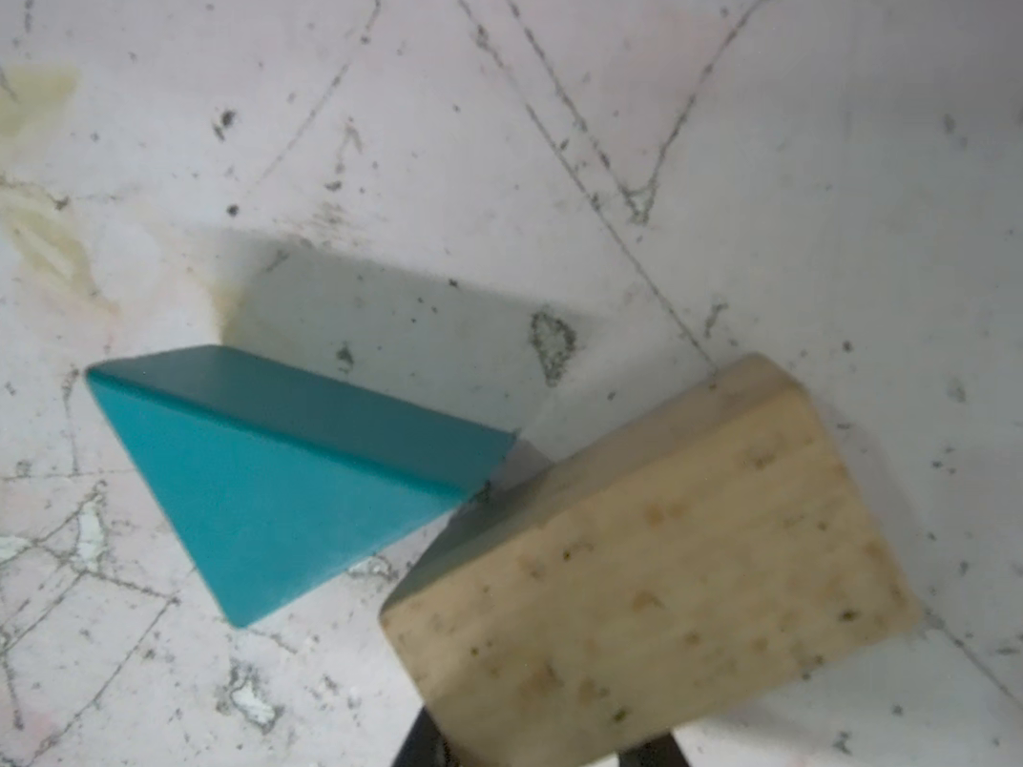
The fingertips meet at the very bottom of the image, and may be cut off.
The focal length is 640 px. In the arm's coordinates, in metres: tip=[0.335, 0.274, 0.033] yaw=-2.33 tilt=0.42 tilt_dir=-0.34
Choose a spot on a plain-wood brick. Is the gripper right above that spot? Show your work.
Plain-wood brick: at (653, 583)
Spot straight below the gripper: (531, 738)
Offset right in the picture ≈ 0.017 m
Offset up in the picture ≈ 0.029 m
Picture right, in the arm's axes = (cos(yaw), sin(yaw)) = (cos(-2.33), sin(-2.33)) = (-0.688, -0.725)
Picture up, in the arm's axes = (-sin(yaw), cos(yaw)) = (0.725, -0.688)
Move = offset right × picture right + offset up × picture up = 0.017 × (-0.688, -0.725) + 0.029 × (0.725, -0.688) = (0.009, -0.032) m
Target = tip + move = (0.335, 0.274) + (0.009, -0.032) = (0.344, 0.242) m
Length of the move = √(0.009² + (-0.032)²) = 0.033 m
Lined up (within 0.02 m)? 0.033 ≥ 0.02, so no
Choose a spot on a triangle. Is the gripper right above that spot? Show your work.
Triangle: at (295, 492)
Spot straight below the gripper: (531, 738)
Offset right in the picture ≈ -0.029 m
Offset up in the picture ≈ 0.036 m
Picture right, in the arm's axes = (cos(yaw), sin(yaw)) = (cos(-2.33), sin(-2.33)) = (-0.688, -0.725)
Picture up, in the arm's axes = (-sin(yaw), cos(yaw)) = (0.725, -0.688)
Move = offset right × picture right + offset up × picture up = -0.029 × (-0.688, -0.725) + 0.036 × (0.725, -0.688) = (0.046, -0.004) m
Target = tip + move = (0.335, 0.274) + (0.046, -0.004) = (0.381, 0.270) m
Length of the move = √(0.046² + (-0.004)²) = 0.046 m
Lined up (within 0.02 m)? 0.046 ≥ 0.02, so no
